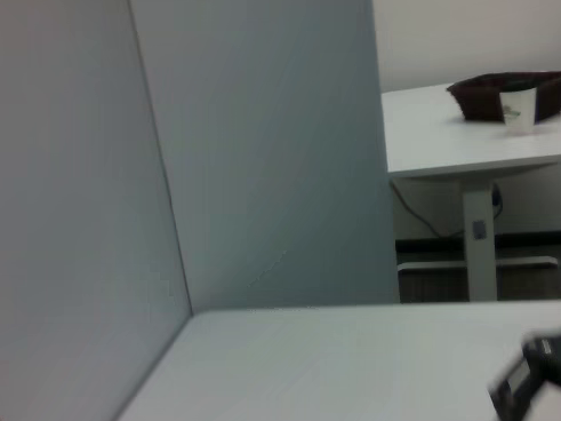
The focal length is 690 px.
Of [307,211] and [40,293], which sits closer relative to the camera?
[40,293]

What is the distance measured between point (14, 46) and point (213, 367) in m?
0.393

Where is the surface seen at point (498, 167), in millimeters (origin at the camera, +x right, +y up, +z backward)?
(468, 91, -1543)

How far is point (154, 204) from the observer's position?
0.797m

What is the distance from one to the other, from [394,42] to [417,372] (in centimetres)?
192.9

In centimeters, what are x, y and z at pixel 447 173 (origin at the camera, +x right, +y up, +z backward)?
(36.5, 8.1, -156.6)

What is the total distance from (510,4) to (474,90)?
2.127 ft

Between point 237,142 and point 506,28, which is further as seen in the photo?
point 506,28

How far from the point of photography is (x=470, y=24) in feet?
7.851

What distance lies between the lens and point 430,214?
238.1 cm

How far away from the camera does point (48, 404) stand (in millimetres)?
573

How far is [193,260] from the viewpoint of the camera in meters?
0.885

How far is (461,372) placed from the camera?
689mm

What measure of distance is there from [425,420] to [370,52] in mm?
575

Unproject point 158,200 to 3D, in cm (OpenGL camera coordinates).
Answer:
(-14.3, 1.2, -80.9)

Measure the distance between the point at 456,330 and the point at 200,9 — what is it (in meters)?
0.471

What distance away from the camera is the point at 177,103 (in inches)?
32.77

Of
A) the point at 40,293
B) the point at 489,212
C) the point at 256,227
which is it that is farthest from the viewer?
the point at 489,212

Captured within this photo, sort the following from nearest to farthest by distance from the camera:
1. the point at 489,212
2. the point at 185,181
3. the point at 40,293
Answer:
the point at 40,293 → the point at 185,181 → the point at 489,212

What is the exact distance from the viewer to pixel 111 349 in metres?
0.682

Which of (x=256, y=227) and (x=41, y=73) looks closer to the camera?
(x=41, y=73)

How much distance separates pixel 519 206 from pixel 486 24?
621 mm

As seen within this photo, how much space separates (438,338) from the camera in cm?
75.9
